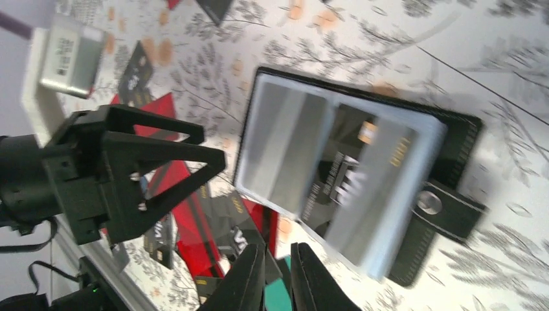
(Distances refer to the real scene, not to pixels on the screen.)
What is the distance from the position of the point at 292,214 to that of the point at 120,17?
357 mm

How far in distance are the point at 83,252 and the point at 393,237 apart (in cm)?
58.7

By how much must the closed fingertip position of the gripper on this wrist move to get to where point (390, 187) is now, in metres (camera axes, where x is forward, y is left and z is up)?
(0.053, -0.059, 0.018)

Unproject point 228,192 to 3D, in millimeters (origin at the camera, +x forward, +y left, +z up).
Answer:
(260, 44, -33)

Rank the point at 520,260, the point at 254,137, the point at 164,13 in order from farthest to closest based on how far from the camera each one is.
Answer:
the point at 164,13
the point at 254,137
the point at 520,260

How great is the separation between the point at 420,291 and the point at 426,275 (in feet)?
0.036

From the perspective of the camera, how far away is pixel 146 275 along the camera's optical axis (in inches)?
14.84

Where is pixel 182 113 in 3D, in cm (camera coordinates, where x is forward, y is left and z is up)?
(29.5, 9.9, 4.7)

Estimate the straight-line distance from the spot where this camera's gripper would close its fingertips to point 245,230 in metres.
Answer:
0.158

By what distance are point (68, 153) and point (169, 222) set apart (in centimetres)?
19.4

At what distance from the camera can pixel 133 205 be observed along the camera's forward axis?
0.169 metres

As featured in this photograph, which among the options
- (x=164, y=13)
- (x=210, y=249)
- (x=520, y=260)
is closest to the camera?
(x=520, y=260)

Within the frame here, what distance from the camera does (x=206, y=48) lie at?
10.40 inches

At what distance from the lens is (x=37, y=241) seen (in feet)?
2.044

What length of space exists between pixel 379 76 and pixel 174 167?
235 millimetres

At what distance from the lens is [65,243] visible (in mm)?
587

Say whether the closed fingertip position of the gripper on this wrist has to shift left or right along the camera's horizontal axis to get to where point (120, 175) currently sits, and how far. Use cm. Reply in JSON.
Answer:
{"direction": "left", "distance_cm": 9.2}

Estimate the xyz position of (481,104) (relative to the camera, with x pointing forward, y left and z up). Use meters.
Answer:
(0.138, -0.104, 0.027)

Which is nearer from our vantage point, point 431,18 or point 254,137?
point 431,18

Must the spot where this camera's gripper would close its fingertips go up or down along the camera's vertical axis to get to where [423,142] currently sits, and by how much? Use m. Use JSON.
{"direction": "up", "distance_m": 0.041}

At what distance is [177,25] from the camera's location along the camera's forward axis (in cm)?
29.0

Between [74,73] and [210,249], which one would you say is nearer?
[74,73]

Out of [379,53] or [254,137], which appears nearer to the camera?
[379,53]

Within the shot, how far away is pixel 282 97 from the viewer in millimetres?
202

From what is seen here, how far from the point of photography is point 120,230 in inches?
6.61

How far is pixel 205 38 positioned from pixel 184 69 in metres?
0.043

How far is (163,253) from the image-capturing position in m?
0.339
